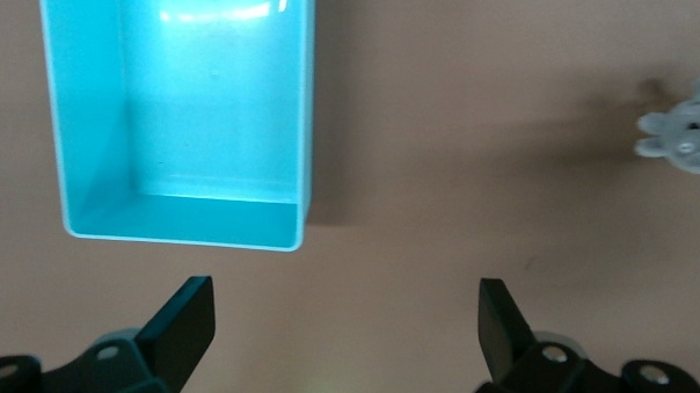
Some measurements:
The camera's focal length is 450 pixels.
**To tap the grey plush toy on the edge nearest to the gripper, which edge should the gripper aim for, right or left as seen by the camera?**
left

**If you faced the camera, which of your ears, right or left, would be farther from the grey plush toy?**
right

